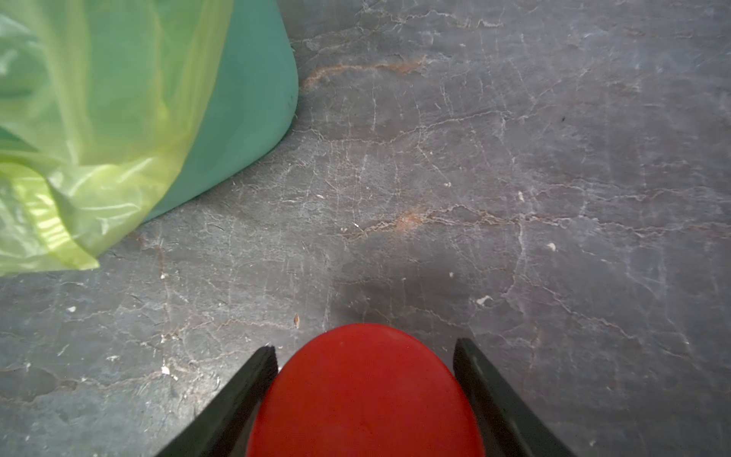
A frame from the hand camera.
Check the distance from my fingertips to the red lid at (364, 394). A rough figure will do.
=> around 2cm
